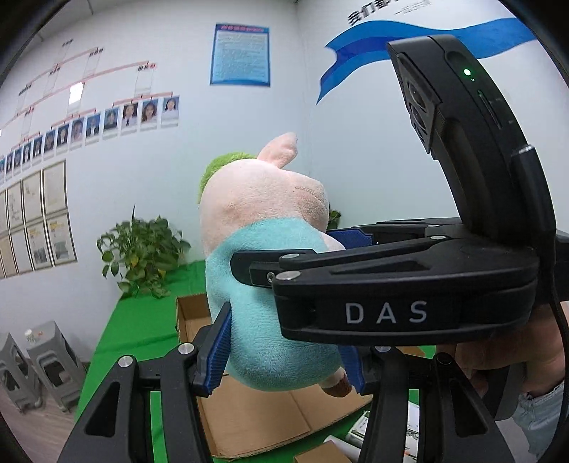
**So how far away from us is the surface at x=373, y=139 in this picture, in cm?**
97 cm

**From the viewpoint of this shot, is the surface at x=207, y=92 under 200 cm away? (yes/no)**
yes

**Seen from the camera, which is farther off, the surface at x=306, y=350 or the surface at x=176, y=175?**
the surface at x=176, y=175

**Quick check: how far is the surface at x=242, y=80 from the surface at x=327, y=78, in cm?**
58 cm

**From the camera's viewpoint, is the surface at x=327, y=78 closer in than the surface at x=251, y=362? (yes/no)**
no

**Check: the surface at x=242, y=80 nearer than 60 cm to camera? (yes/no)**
no

